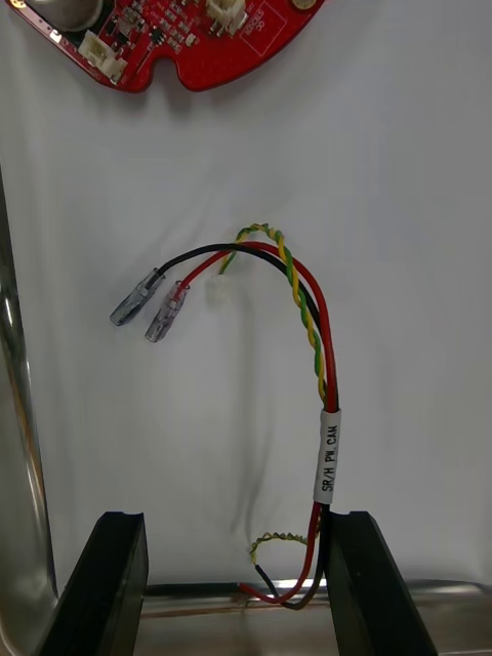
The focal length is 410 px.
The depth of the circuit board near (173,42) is 3.8 in.
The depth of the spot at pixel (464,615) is 7.4 in.
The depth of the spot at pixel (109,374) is 5.6 in.
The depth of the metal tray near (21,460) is 5.7 in.
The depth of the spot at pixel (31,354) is 5.4 in.
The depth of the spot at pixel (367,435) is 6.4 in.
